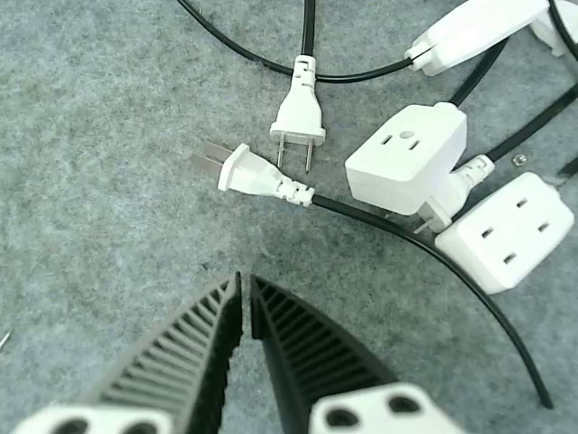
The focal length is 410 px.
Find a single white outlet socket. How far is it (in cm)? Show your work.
Location: (406, 164)
Endpoints: (367, 202), (451, 104)
Span in pixels = √((451 − 367)² + (202 − 104)²) = 129 px
True span ≈ 4.0 cm
Depth = focal length × true span ÷ span in pixels = 410 × 4.0 ÷ 129 = 12.7 cm
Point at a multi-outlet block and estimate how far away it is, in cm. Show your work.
Location: (506, 231)
Endpoints: (465, 271), (552, 188)
Span in pixels = √((552 − 465)² + (271 − 188)²) = 120 px
True span ≈ 4.0 cm
Depth = focal length × true span ÷ span in pixels = 410 × 4.0 ÷ 120 = 13.7 cm
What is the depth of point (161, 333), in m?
0.096
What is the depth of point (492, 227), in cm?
13.3
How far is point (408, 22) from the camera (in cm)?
15.8
